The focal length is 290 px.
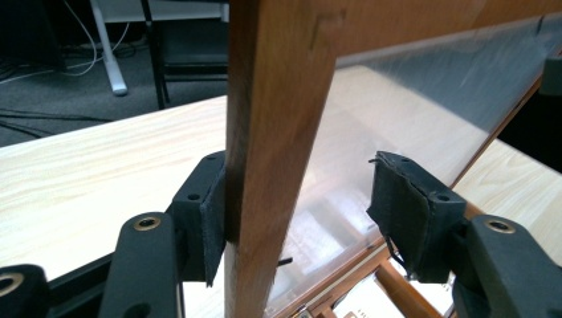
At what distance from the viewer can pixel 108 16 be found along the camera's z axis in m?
1.580

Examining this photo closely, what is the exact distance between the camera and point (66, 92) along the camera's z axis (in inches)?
57.74

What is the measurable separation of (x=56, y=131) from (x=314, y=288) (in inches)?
57.56

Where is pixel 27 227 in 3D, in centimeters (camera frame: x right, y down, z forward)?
(-23.3, 6.2, 26.2)

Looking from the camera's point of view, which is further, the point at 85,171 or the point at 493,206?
the point at 493,206

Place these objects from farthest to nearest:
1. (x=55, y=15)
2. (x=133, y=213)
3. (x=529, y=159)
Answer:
(x=55, y=15) > (x=529, y=159) > (x=133, y=213)

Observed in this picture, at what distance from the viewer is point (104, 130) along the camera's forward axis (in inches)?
14.69

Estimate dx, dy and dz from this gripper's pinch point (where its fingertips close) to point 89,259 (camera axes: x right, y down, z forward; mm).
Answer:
(-176, 79, 134)

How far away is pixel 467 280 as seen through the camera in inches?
2.45

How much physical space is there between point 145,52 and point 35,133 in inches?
36.56

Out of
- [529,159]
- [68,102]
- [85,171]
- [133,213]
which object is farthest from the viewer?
[68,102]

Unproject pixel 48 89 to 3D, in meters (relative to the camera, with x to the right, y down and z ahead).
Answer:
(-1.190, -0.358, 1.459)

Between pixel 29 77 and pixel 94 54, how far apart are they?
377 millimetres

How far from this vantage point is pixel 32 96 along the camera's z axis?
1406mm

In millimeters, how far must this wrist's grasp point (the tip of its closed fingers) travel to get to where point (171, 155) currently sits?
282

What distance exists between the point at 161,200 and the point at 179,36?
103.4 centimetres

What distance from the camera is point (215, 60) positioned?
1.052 m

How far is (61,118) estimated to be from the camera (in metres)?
1.307

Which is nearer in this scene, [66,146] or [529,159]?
[66,146]

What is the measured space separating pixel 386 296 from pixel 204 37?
1193 millimetres

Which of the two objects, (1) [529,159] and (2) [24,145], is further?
(1) [529,159]

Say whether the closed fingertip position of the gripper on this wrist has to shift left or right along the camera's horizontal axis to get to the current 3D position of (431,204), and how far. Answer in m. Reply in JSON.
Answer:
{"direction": "right", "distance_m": 0.025}

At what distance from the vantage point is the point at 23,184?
0.970 ft

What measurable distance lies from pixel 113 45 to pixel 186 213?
218.0 centimetres

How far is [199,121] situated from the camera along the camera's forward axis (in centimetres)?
41.4

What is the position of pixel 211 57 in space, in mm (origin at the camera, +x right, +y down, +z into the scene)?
(-255, -373, 1054)

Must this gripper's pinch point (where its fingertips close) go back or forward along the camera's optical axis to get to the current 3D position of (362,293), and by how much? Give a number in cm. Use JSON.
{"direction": "forward", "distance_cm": 10.4}
